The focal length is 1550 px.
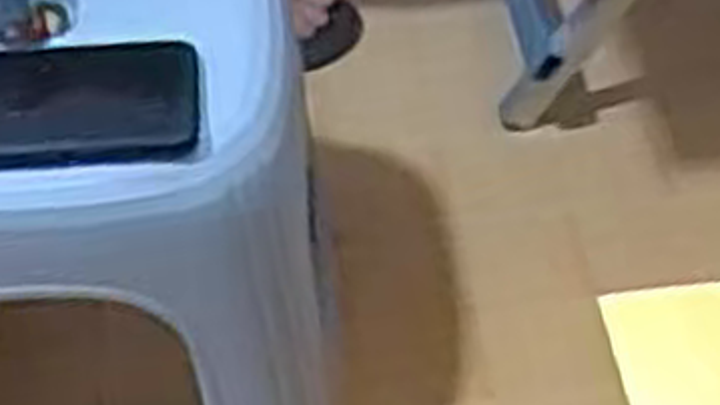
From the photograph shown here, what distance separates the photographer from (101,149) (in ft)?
2.433

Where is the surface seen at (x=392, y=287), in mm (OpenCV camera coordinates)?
(23, 60, 1093)

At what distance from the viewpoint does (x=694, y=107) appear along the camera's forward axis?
1.301 meters

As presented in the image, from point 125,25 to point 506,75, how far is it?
1.590 ft

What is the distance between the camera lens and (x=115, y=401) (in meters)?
1.049

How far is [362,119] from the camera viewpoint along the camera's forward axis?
47.53 inches

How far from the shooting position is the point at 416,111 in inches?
48.03

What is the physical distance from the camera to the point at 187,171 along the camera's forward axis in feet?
2.451

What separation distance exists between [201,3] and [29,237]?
0.547 feet

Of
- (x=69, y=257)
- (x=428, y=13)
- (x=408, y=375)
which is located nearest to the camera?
(x=69, y=257)

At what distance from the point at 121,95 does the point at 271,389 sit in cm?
18.9

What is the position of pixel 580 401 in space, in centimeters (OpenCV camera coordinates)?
(14.3, 13.0, 100.6)

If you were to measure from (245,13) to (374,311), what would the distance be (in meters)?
0.296

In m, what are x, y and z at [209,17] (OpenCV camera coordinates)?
(-0.079, -0.098, 0.833)

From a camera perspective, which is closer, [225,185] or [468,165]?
[225,185]

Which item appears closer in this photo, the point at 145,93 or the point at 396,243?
the point at 145,93

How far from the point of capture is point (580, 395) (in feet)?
3.313

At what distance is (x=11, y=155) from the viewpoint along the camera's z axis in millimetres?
739

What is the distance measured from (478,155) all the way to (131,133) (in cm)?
48.5

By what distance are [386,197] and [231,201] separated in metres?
0.399

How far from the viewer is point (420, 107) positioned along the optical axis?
4.002ft

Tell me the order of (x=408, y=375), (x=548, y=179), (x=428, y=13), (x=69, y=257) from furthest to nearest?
(x=428, y=13)
(x=548, y=179)
(x=408, y=375)
(x=69, y=257)

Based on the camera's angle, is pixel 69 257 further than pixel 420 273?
No
